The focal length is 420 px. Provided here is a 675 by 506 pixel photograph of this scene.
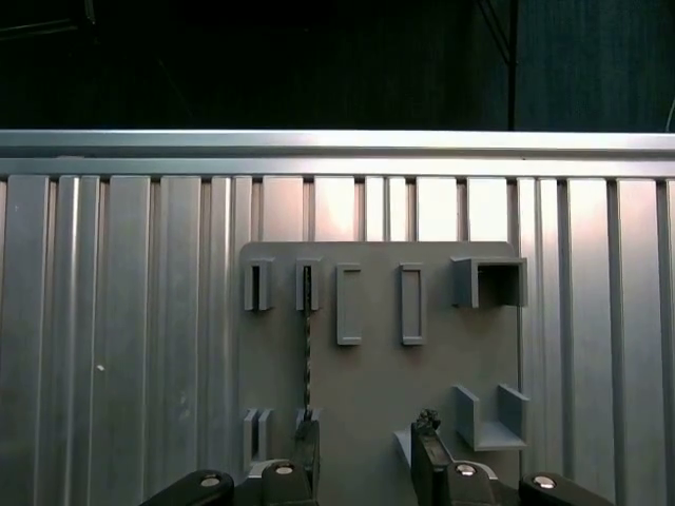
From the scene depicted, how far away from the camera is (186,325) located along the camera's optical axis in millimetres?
317

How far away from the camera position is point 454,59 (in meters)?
1.175

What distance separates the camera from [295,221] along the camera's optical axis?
32.2 cm

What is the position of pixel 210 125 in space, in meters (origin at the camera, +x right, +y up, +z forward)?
(-0.351, 0.371, 1.162)

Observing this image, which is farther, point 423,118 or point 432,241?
point 423,118

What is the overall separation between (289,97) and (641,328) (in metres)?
1.047

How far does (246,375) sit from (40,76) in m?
1.304

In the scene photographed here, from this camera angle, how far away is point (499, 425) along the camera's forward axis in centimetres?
29.9

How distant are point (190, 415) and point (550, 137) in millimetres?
352

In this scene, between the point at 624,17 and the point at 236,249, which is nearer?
the point at 236,249

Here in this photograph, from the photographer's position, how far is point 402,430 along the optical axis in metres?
0.309

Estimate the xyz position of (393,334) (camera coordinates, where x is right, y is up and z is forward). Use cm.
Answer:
(4.3, -5.7, 31.2)

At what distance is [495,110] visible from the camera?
45.85 inches

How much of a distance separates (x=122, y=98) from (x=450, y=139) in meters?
1.145

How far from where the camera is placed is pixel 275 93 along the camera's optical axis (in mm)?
1163

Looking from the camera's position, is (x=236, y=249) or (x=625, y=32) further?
(x=625, y=32)

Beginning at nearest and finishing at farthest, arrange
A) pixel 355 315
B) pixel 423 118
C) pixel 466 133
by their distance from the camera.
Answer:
pixel 355 315 → pixel 466 133 → pixel 423 118

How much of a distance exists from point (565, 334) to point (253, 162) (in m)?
0.276

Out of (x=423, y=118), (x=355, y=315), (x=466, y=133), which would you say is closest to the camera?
(x=355, y=315)

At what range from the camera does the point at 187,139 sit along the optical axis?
0.324 meters

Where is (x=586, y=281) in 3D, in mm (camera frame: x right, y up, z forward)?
(195, -18, 322)

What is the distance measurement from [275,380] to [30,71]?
1.344 m

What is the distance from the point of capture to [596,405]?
0.318 meters
